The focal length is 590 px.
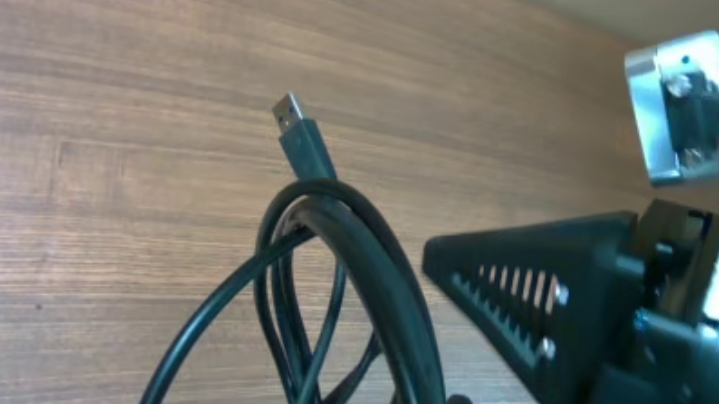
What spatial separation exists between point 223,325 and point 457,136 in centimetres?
28.8

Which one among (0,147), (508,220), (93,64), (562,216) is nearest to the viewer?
(0,147)

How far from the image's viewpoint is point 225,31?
0.50 meters

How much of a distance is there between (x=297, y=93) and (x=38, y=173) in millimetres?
199

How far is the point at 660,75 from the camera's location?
0.15 meters

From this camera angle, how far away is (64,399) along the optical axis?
1.156 ft

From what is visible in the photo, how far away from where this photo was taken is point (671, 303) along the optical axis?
0.15m

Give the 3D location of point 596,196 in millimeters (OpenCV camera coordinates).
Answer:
(268, -6, 634)

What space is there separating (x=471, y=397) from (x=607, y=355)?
317 millimetres

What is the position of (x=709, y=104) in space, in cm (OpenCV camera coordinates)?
(9.1, -2.6, 14.2)

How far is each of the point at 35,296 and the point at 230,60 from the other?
22.4 centimetres

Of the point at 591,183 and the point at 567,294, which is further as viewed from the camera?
the point at 591,183

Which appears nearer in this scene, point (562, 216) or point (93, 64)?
point (93, 64)

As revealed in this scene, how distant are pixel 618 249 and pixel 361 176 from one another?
344 millimetres

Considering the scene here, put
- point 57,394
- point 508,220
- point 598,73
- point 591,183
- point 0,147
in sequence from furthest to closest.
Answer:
point 598,73 → point 591,183 → point 508,220 → point 0,147 → point 57,394

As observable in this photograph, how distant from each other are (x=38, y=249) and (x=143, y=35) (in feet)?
0.58

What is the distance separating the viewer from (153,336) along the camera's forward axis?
0.39 m

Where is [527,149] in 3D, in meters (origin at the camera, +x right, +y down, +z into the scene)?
(0.181, -0.056, 0.611)

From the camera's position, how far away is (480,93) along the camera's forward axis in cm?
61.0

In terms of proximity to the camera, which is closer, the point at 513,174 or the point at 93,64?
the point at 93,64

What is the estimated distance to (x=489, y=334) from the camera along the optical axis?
210 millimetres

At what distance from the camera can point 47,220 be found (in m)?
0.39

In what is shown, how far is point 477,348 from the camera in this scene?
486 mm
